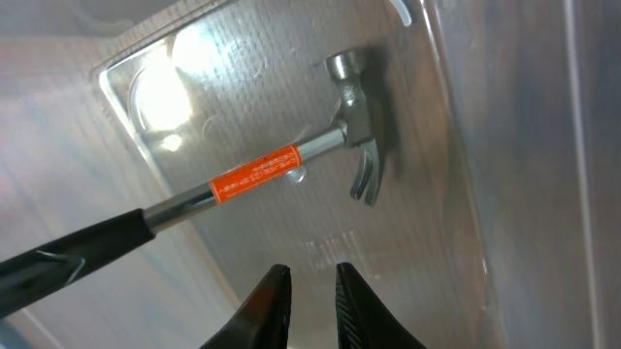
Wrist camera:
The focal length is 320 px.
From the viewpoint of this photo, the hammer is 9.7 cm away.
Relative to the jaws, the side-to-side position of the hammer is 8.3 cm left.
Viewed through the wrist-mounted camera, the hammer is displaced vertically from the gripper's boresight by 0.3 cm up.
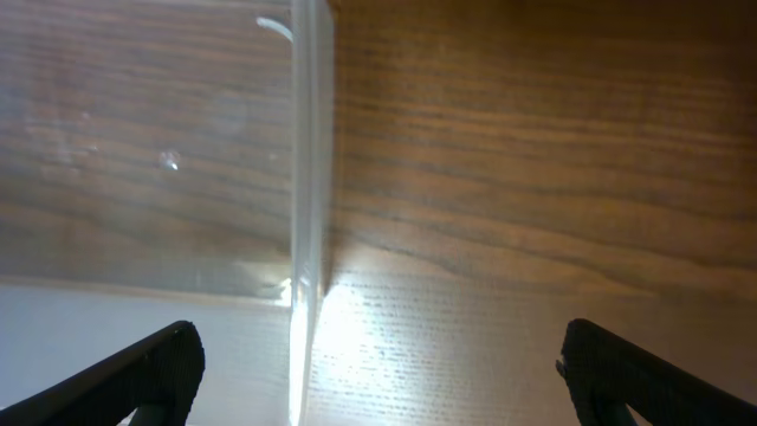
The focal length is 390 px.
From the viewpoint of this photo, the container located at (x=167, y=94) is 20.1 cm away.
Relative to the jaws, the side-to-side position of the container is 11.0 cm left.
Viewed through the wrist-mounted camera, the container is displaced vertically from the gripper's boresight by 4.4 cm up.
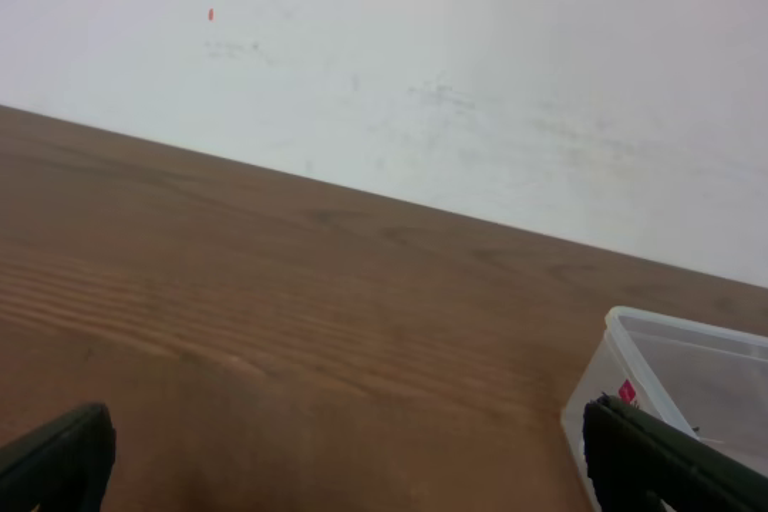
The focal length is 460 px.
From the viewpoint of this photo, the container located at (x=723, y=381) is 34.0 cm away.
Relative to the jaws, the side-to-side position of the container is 26.8 cm right.
